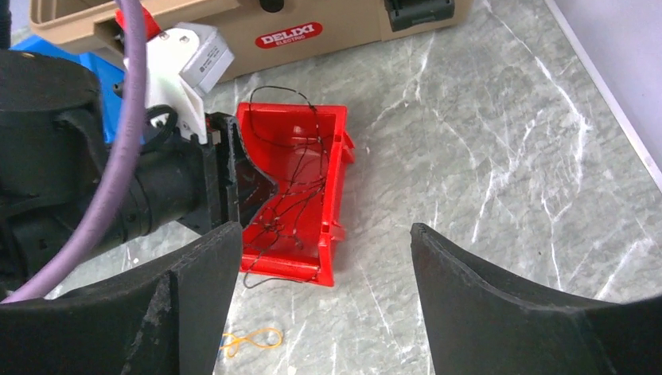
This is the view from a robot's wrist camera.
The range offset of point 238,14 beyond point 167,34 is 0.120m.
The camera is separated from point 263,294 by 0.405m.
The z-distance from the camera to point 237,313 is 0.407m.
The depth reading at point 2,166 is 0.150m.
